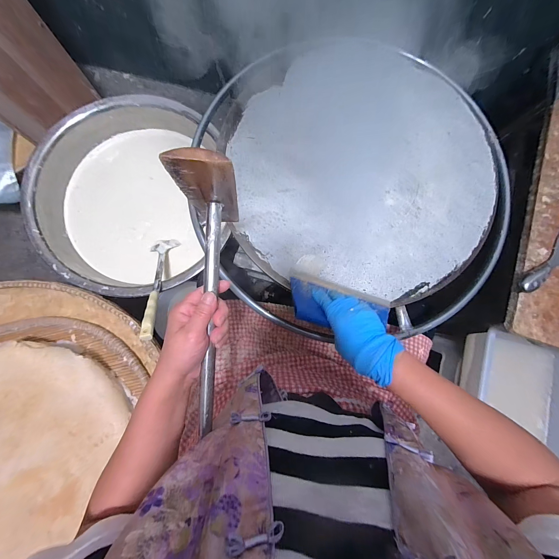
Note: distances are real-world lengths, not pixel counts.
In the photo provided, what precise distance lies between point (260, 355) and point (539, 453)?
420 millimetres

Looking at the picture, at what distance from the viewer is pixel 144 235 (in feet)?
2.41

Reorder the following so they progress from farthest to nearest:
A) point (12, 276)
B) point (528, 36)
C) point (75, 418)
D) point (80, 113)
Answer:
point (12, 276) > point (528, 36) > point (80, 113) > point (75, 418)

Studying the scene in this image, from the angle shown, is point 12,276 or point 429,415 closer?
point 429,415

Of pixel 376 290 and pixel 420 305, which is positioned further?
pixel 420 305

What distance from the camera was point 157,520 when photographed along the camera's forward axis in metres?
0.20

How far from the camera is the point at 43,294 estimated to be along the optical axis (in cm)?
63.0

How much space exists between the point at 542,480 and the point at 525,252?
46.0 centimetres

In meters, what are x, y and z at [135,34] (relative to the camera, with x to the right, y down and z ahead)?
(-0.593, -1.010, 1.031)

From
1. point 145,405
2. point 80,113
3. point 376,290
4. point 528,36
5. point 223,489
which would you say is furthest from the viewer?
point 528,36

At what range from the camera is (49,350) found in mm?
539

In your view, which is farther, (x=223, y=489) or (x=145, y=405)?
(x=145, y=405)

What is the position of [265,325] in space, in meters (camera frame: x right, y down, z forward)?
(-0.032, 0.110, 0.592)

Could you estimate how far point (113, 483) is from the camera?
0.29 m

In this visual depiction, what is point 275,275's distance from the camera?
482 mm

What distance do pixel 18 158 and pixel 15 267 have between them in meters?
0.44

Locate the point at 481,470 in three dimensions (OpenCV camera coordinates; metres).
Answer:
(0.225, 0.212, 0.278)

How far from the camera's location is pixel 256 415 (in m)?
0.26

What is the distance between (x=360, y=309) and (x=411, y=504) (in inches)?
8.58

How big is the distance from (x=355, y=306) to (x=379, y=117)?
1.384 feet

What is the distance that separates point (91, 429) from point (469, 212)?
93.4 centimetres

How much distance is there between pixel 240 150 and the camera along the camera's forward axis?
1.686ft

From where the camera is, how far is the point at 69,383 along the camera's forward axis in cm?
53.3
